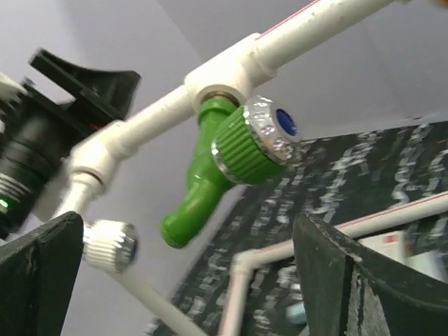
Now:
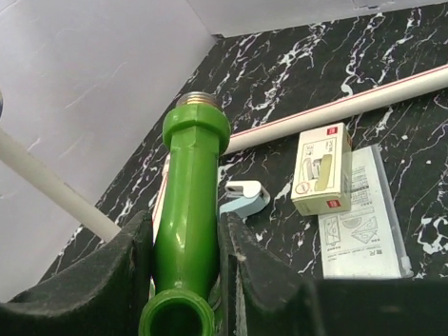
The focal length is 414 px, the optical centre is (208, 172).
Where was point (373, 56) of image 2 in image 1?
[421, 165]
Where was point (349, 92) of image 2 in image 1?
[402, 199]
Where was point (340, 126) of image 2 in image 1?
[397, 234]
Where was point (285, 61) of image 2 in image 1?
[338, 167]
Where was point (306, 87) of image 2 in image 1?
[362, 193]
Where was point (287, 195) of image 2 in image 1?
hidden
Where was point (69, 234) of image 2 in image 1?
[143, 330]
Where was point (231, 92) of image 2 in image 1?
[290, 196]
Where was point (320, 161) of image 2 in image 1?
hidden
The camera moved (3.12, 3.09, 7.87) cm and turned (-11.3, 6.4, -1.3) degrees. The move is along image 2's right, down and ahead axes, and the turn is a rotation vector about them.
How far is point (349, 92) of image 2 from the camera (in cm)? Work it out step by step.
Match in image 1: (402, 199)
Lens distortion: small
Without the rotation = (402, 199) rotated by (11.3, -6.4, 1.3) degrees = (349, 121)
Parallax in y = 121 - 92 = 29 px
Pixels from centre = 121 - 172 = -51 px
Depth = (focal length * move down - pixels from centre * move ahead) / parallax = (414 * 3.09 - (-51) * 7.87) / 29 = (1279.26 - (-401.37)) / 29 = 1680.63 / 29 = 58.0 cm
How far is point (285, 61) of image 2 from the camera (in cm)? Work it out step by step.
Match in image 1: (338, 167)
Lens distortion: small
Without the rotation = (338, 167) rotated by (11.3, -6.4, 1.3) degrees = (292, 88)
Parallax in y = 88 - 61 = 27 px
Pixels from centre = 88 - 172 = -84 px
Depth = (focal length * move down - pixels from centre * move ahead) / parallax = (414 * 3.09 - (-84) * 7.87) / 27 = (1279.26 - (-661.08)) / 27 = 1940.34 / 27 = 71.9 cm
